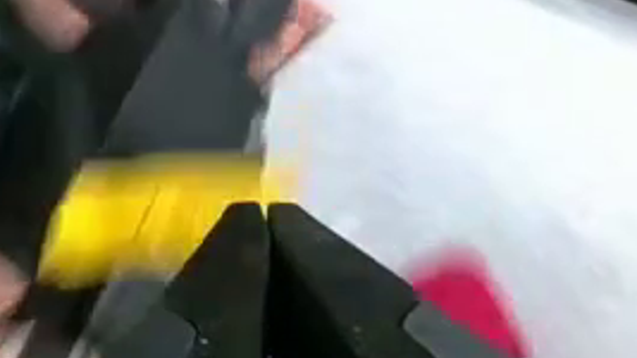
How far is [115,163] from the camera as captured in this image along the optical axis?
0.543ft

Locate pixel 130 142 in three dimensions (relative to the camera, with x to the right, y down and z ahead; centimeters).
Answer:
(-4.2, -0.8, 16.6)

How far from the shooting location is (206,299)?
0.08 metres

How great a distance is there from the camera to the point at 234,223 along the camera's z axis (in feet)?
0.32

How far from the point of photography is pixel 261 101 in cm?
18.8

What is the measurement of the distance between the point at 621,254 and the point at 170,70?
0.733 feet

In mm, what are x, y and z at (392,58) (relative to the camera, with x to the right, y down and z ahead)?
(37, -63, 412)

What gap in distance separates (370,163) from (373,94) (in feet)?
0.13

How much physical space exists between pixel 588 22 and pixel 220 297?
34.4cm

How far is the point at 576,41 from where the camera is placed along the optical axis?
37.9 centimetres

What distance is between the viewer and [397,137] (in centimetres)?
39.0

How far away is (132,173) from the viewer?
16.4 cm

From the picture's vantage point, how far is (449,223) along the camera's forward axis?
1.179ft

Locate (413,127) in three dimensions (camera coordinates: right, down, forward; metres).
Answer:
(0.044, -0.026, 0.388)

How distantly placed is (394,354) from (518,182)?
30.0 centimetres

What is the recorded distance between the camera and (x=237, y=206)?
10.5 cm
